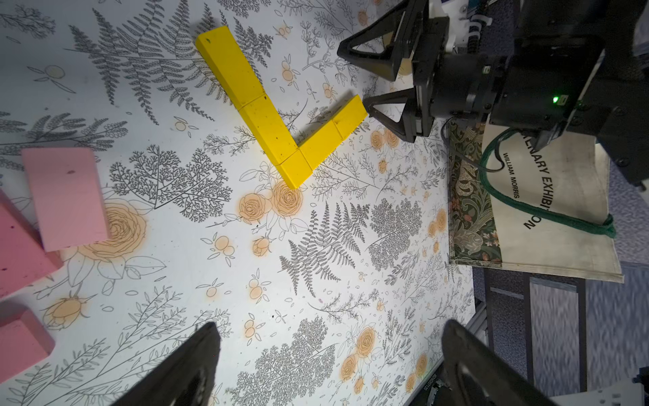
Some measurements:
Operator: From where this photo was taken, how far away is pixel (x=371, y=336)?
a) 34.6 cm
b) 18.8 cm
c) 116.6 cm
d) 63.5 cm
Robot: a)
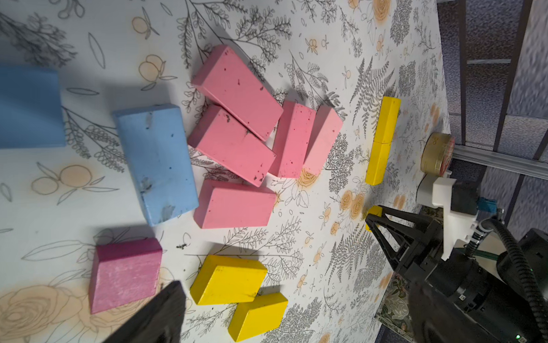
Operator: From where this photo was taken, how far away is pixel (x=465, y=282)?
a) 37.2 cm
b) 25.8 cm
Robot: b)
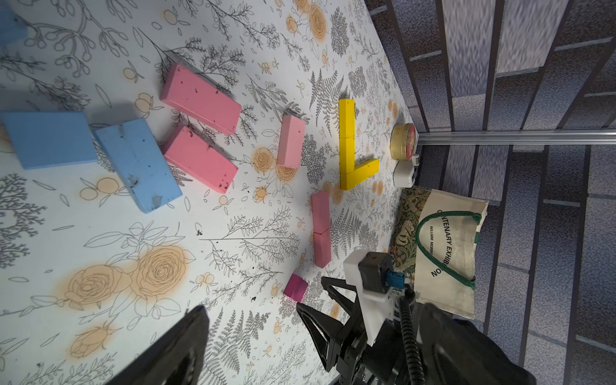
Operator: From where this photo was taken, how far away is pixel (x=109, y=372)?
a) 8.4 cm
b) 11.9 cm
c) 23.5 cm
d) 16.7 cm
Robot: d)
